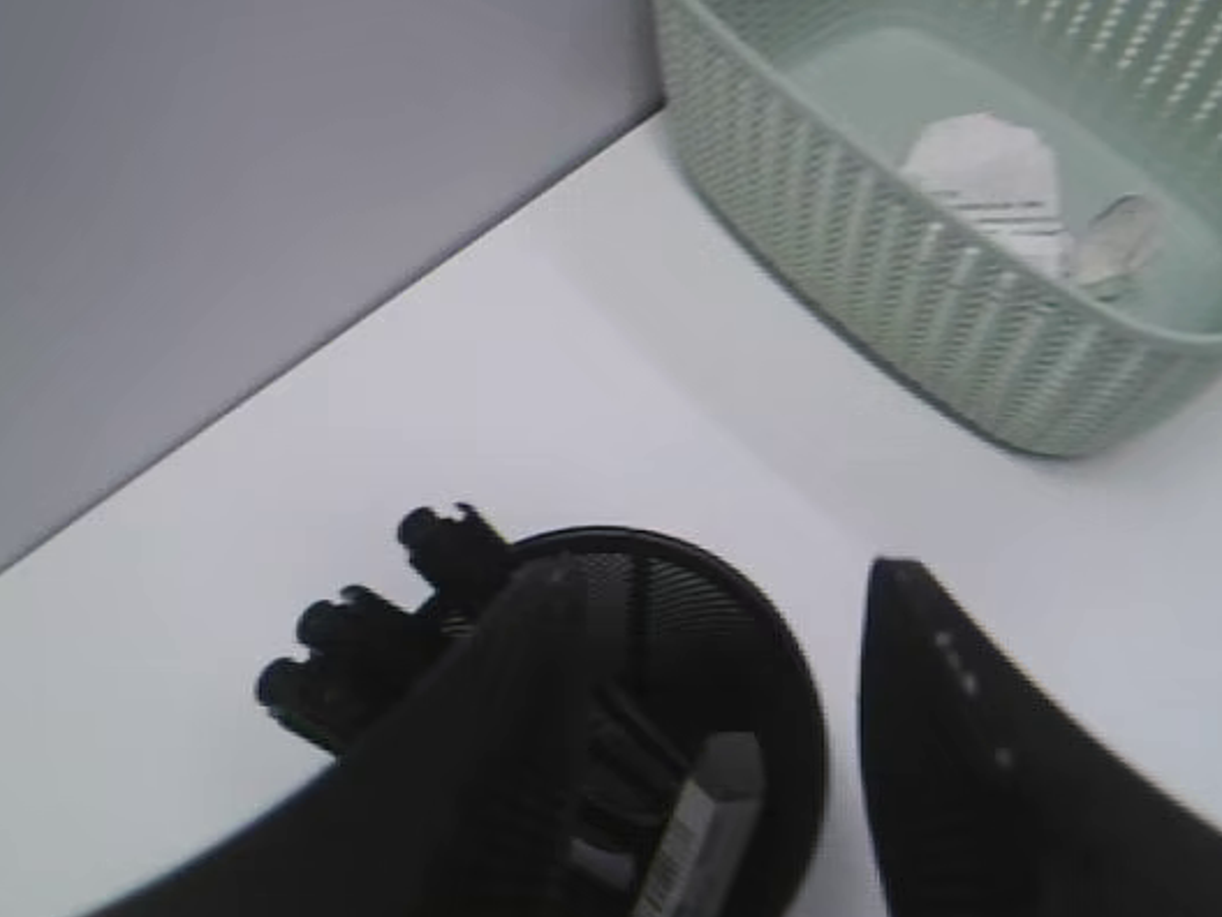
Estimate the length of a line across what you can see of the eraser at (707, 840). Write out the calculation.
Actual size ≈ 1.4 cm
Edges: (668, 825), (743, 855)
Apparent size = sqrt((743 - 668)^2 + (855 - 825)^2) = 81 px
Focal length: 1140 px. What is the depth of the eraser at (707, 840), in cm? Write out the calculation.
Distance from the camera = focal length * actual size / apparent size = 1140 * 1.4 / 81 = 19.7 cm
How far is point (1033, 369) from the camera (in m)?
0.287
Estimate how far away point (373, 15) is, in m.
0.289
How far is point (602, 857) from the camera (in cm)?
21.3
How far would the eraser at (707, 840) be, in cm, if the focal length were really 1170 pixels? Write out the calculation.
Distance from the camera = focal length * actual size / apparent size = 1170 * 1.4 / 81 = 20.2 cm
